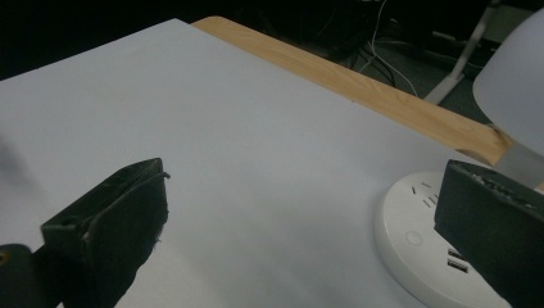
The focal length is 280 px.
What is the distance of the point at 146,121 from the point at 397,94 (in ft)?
1.148

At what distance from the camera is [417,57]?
1.742 meters

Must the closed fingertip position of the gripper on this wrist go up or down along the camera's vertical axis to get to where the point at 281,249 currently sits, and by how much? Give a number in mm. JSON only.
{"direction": "down", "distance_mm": 71}

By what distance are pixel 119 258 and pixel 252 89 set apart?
33.9 cm

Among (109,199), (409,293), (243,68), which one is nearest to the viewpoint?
(109,199)

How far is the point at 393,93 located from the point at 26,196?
0.463m

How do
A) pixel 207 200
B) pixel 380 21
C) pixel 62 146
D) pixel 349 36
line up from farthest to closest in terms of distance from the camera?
1. pixel 380 21
2. pixel 349 36
3. pixel 62 146
4. pixel 207 200

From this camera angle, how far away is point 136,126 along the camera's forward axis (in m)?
0.333

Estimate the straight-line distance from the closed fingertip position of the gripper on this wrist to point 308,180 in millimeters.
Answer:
171

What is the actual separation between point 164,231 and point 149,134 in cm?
13.2

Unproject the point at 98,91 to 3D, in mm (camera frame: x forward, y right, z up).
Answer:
(379, -236, 86)

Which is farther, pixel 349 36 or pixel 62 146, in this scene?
pixel 349 36

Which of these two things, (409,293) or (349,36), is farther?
(349,36)

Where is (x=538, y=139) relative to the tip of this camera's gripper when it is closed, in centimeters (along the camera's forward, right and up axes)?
(0.7, 10.6, 1.5)

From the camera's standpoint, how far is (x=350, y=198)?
0.267 metres

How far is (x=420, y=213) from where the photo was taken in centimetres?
22.1

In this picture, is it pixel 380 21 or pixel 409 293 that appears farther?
pixel 380 21

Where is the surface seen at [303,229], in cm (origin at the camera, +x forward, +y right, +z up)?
(24.6, 2.9, -6.6)

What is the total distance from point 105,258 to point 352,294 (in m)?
0.196

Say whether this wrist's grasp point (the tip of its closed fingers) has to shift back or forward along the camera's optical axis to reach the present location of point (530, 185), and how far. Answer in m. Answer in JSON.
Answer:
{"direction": "forward", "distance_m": 0.042}

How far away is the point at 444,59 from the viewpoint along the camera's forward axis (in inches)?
67.80

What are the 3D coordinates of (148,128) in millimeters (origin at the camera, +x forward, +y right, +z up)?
(330, -146, 31)

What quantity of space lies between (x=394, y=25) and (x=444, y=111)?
1.820 meters

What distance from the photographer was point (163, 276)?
0.217 meters

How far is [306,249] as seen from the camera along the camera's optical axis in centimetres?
23.3

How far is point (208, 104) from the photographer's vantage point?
0.362 m

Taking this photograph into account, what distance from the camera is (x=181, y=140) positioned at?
1.041 ft
